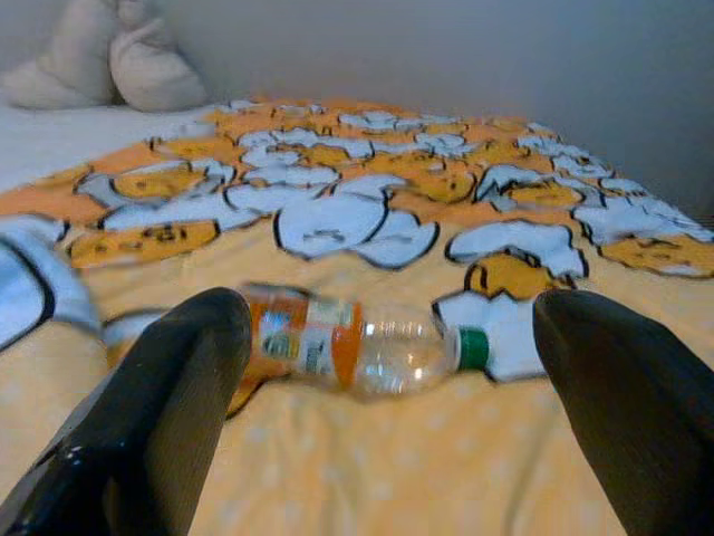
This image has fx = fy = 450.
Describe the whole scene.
A clear plastic bottle with an orange label and a green cap lies on its side on a bed. The bedding under it is orange and yellow with a cartoon egg pattern, and a pale wall is behind. Two dark gripper fingers reach in from the left and right edges.

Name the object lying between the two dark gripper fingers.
It is a plastic bottle.

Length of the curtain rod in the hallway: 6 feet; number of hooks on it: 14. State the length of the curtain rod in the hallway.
The curtain rod in the hallway is 6 feet long.

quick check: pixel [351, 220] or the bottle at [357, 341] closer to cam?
bottle at [357, 341]

